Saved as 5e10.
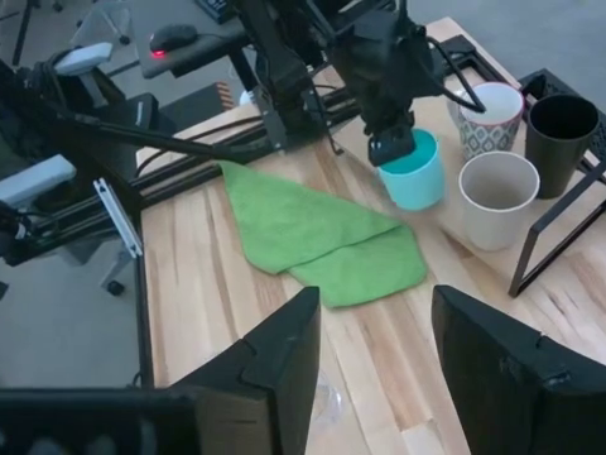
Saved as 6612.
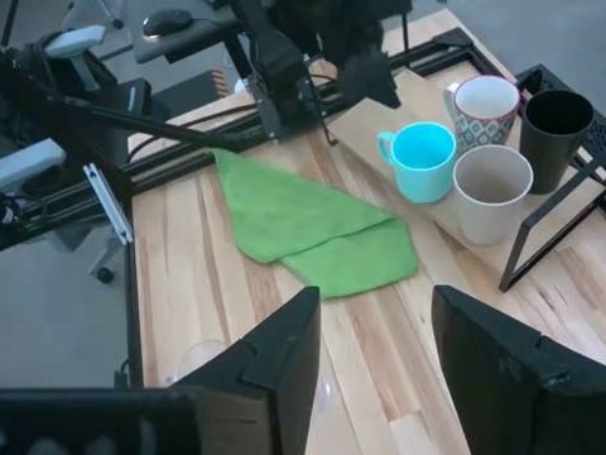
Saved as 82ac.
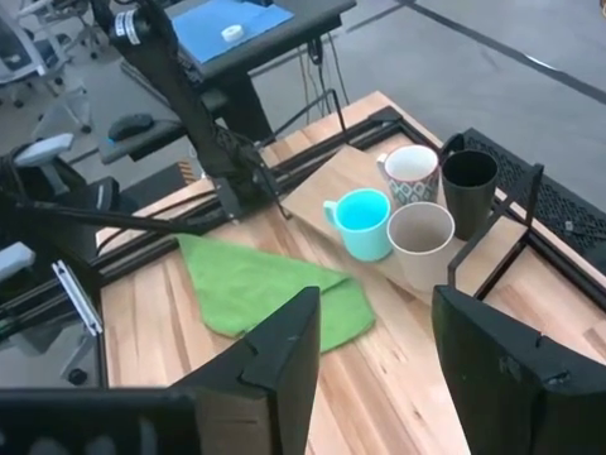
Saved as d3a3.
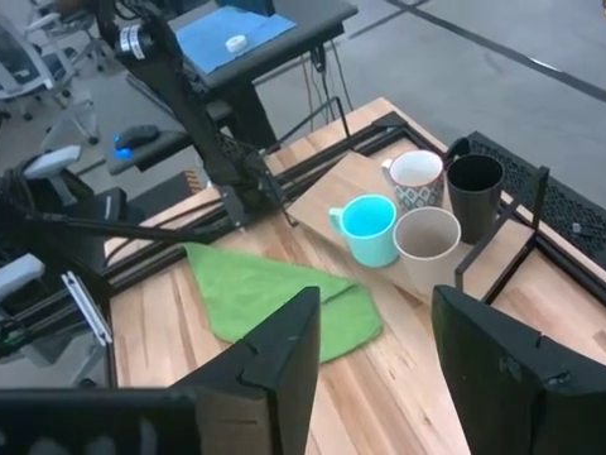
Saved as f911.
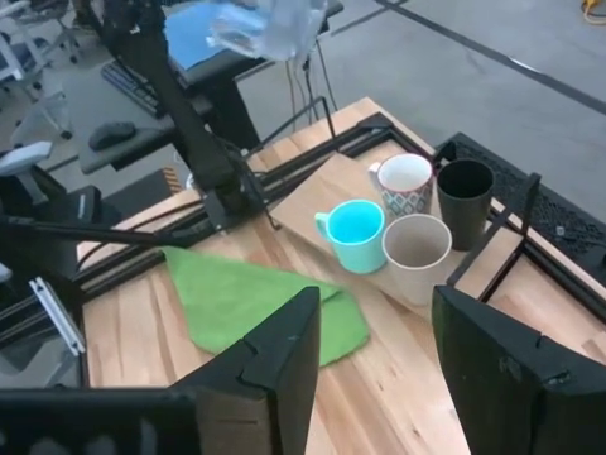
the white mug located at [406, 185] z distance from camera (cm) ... 61.1
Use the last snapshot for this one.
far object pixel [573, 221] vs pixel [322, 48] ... pixel [322, 48]
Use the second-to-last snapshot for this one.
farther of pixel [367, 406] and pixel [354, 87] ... pixel [354, 87]
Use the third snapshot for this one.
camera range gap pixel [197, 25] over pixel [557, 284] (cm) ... 68.3
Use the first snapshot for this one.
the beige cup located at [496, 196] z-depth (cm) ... 50.1
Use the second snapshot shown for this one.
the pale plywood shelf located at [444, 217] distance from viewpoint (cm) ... 57.7
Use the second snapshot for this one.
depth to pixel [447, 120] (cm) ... 67.1
